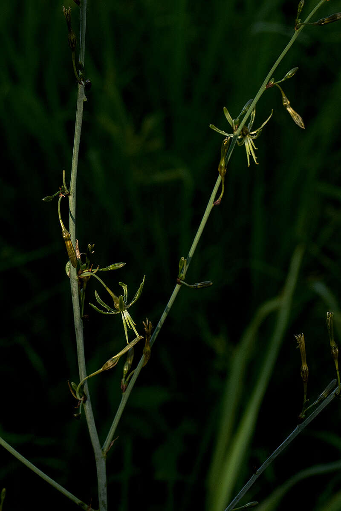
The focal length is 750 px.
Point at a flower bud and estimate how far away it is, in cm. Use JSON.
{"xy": [128, 362], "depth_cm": 20.8}
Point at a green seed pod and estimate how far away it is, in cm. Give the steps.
Position in the image: (69, 247)
Edge pixels: (64, 227), (75, 267)
Size in pixels = √((75 − 64)² + (267 − 227)²) = 41 px
Real size ≈ 1.1 cm
Depth = focal length × real size / size in pixels = 750 × 1.1 / 41 = 20.1 cm
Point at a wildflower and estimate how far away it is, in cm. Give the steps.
Position in the image: (120, 305)
Edge pixels: (94, 275), (138, 336)
Size in pixels = √((138 − 94)² + (336 − 275)²) = 75 px
Real size ≈ 2.1 cm
Depth = focal length × real size / size in pixels = 750 × 2.1 / 75 = 21.0 cm
